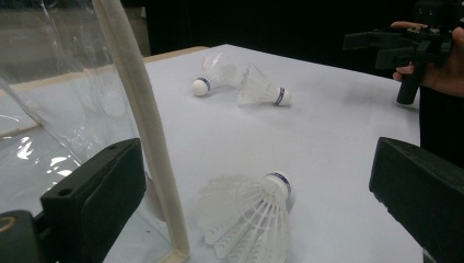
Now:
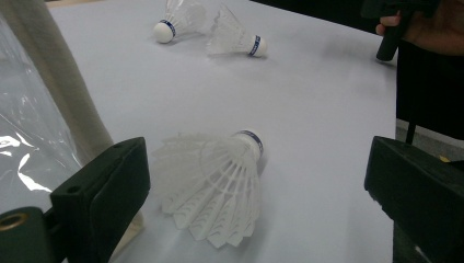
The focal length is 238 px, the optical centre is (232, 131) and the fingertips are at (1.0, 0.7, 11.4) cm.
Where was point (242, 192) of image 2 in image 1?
[273, 227]
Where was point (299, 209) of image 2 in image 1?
[327, 245]
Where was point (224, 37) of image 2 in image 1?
[252, 90]
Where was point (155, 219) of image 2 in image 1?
[199, 249]
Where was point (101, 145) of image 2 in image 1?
[168, 182]
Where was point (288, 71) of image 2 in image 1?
[311, 118]
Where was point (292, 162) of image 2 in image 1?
[319, 202]
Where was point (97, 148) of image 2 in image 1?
[165, 184]
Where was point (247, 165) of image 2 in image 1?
[276, 203]
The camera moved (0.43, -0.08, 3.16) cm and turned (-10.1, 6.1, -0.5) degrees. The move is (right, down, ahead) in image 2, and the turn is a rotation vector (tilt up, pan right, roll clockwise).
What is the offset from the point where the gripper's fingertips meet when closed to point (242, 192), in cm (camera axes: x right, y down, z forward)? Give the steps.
Same point in image 1: (273, 227)
Lens distortion: small, but the point shifts too little to triangulate reliably
Estimated depth ~ 16.3 cm
Right of the camera = (x - centre x) * depth / focal length = (242 - 232) * 16.3 / 238 = 0.7 cm
Down from the camera = (y - centre y) * depth / focal length = (192 - 131) * 16.3 / 238 = 4.2 cm
Offset = (right, down, depth) - fingertips = (0.7, 4.2, 16.3) - (1.0, 0.7, 11.4) = (-0.3, 3.5, 4.9) cm
Between the fingers? no
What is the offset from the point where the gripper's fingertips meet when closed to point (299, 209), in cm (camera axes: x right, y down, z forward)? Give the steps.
Same point in image 1: (327, 245)
Lens distortion: small
With the camera's turn undone = (327, 245) rotated by (10.1, -6.1, 0.5) degrees = (293, 195)
Shift in y = 195 - 209 = -14 px
Pixels from centre = 195 - 131 = 64 px
Depth = (focal length * move down - pixels from centre * move ahead) / shift = (238 * (-0.08) - 64 * 3.16) / (-14) = (-19.04 - 202.24) / (-14) = -221.28 / (-14) = 15.8 cm
Right of the camera = (x - centre x) * depth / focal length = (299 - 232) * 15.8 / 238 = 4.4 cm
Down from the camera = (y - centre y) * depth / focal length = (209 - 131) * 15.8 / 238 = 5.2 cm
Offset = (right, down, depth) - fingertips = (4.4, 5.2, 15.8) - (1.0, 0.7, 11.4) = (3.4, 4.5, 4.4) cm
Between the fingers? no
